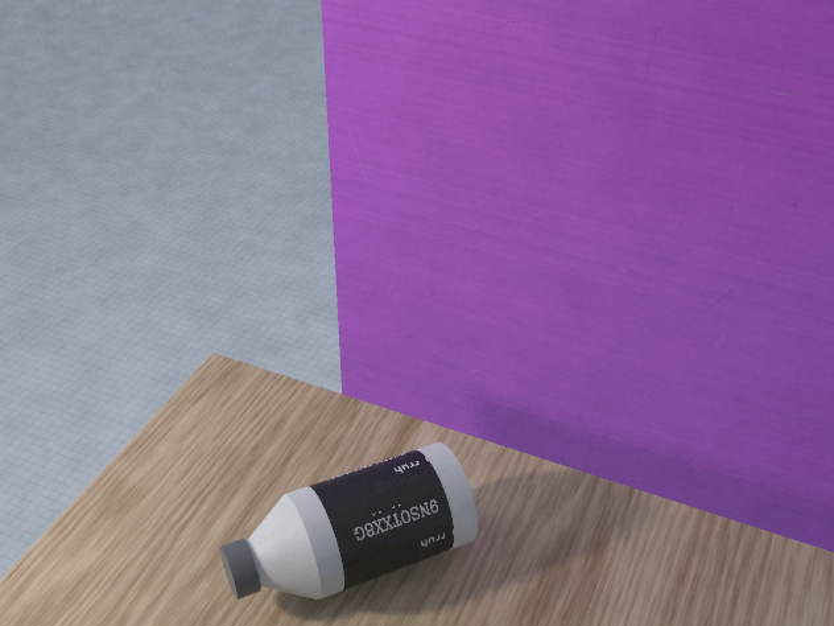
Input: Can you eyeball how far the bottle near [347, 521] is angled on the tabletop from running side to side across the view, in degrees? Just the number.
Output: 25
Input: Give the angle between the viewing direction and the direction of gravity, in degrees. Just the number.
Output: 51
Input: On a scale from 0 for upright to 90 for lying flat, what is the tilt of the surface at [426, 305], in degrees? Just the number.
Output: 0
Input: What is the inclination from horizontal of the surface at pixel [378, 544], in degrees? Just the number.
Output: 63
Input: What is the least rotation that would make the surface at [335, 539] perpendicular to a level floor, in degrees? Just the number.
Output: 47
